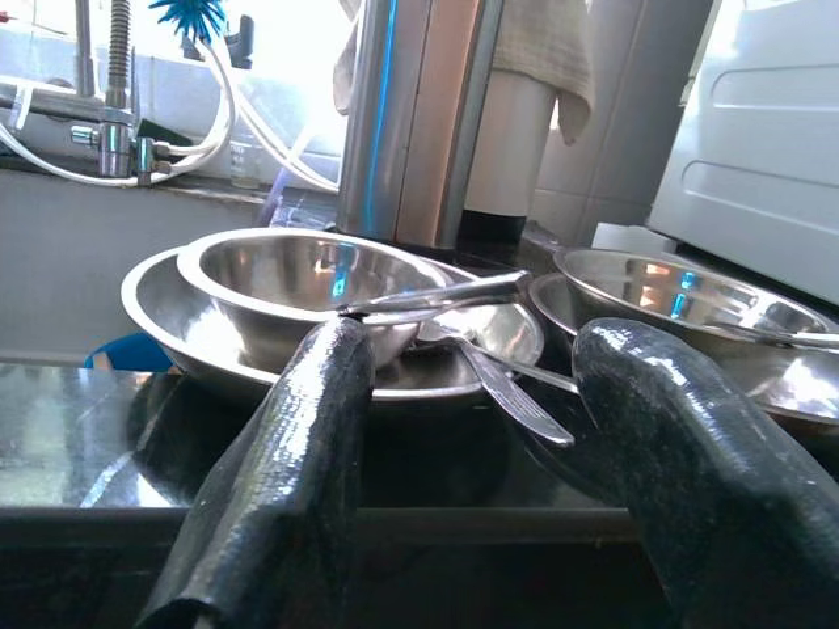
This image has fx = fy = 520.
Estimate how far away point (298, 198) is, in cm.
58.6
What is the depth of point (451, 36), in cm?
39.3
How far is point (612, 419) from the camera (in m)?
0.081
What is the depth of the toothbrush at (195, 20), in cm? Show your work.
True size ≈ 5.1 cm
Edge pixels: (159, 20), (224, 20)
Apparent size = 224 - 159 = 65 px
Depth = focal length * true size / apparent size = 520 * 5.1 / 65 = 40.8 cm
